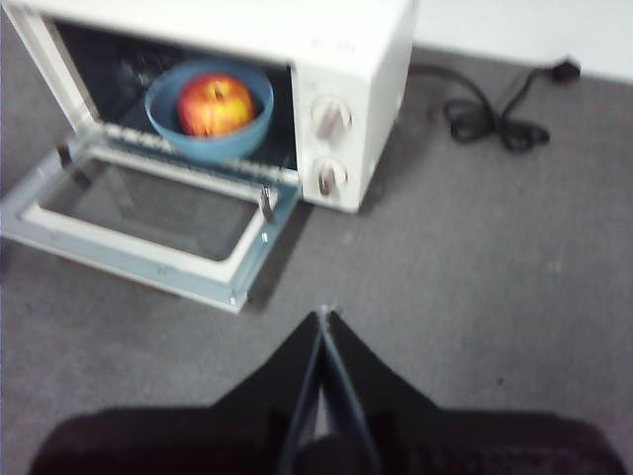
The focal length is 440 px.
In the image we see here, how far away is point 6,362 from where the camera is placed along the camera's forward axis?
1.361ft

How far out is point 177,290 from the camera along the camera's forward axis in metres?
0.414

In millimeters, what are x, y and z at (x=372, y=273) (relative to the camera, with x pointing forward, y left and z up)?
(477, -51, -40)

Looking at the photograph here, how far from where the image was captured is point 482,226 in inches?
20.31

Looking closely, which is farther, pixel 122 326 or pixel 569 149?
pixel 569 149

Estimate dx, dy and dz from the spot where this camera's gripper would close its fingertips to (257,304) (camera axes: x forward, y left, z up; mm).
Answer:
(321, 68, -44)

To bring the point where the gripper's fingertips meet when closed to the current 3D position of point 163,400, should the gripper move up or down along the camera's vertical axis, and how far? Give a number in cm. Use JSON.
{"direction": "down", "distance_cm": 12.0}

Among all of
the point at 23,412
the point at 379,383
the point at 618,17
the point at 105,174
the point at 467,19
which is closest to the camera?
the point at 379,383

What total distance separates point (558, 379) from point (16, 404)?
488 mm

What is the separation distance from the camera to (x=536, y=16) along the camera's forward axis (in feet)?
2.127

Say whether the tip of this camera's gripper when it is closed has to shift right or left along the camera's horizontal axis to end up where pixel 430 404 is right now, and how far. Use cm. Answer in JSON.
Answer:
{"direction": "right", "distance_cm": 2.0}

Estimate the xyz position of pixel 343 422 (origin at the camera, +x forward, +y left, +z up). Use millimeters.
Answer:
(93, -4, -39)

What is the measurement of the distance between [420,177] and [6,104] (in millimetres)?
588

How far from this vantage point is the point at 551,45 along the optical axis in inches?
26.52

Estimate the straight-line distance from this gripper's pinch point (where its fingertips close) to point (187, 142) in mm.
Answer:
312

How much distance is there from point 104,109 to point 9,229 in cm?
17.6

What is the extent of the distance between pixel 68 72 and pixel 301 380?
0.518 metres

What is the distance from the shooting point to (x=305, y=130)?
415 millimetres

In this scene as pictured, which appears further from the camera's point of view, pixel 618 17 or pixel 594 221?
pixel 618 17

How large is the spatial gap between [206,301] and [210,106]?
180 mm

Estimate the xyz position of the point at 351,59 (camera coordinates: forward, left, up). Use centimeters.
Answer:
(35.4, -2.2, 14.0)

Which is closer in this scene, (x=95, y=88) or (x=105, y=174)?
(x=95, y=88)

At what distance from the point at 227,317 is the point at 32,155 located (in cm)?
35.7

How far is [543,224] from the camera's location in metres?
0.519

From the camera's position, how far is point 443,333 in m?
0.439

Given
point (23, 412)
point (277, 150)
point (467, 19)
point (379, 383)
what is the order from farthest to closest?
point (467, 19), point (277, 150), point (23, 412), point (379, 383)

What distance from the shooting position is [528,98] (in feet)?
2.145
